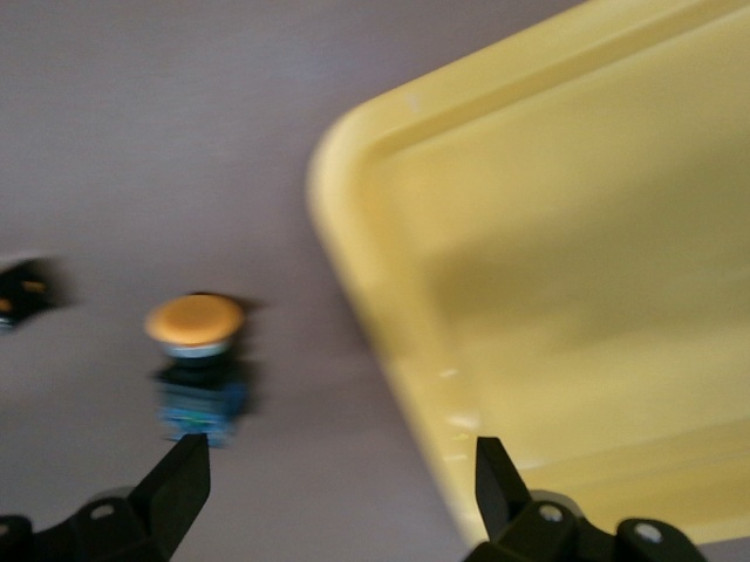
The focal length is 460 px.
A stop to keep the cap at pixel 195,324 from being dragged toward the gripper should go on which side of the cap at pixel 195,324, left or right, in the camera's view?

Right.

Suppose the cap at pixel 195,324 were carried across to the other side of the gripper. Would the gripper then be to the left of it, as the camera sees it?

Yes.

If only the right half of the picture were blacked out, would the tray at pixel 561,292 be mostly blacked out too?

Yes.

